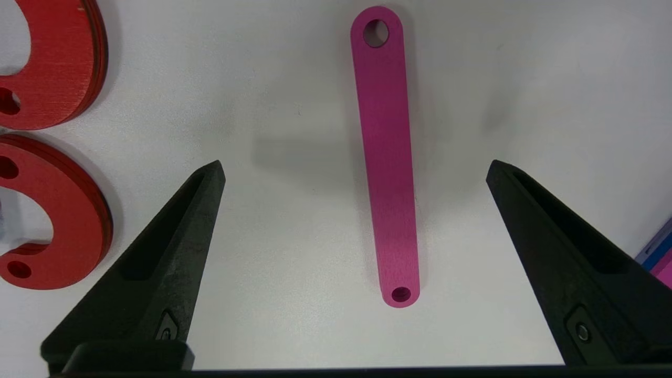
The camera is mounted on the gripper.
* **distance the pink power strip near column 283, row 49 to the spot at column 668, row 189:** Pink power strip not found
* **the spot at column 525, row 318 depth estimate:** 17.3 cm
* **range offset the spot at column 414, row 179 behind the spot at column 517, row 222:** 3.9 cm
